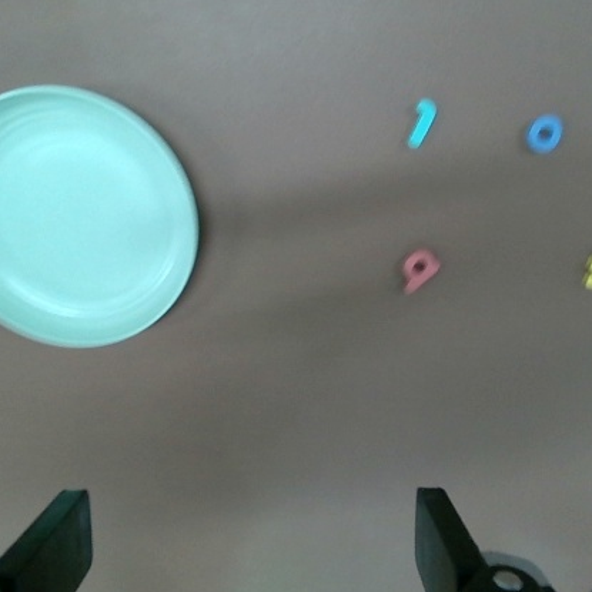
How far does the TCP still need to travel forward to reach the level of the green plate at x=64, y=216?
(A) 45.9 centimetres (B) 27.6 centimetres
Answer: (B) 27.6 centimetres
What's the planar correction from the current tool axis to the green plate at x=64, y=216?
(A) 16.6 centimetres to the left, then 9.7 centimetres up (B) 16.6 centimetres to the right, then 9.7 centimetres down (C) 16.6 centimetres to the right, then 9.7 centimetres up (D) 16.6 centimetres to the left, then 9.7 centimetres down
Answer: (A) 16.6 centimetres to the left, then 9.7 centimetres up
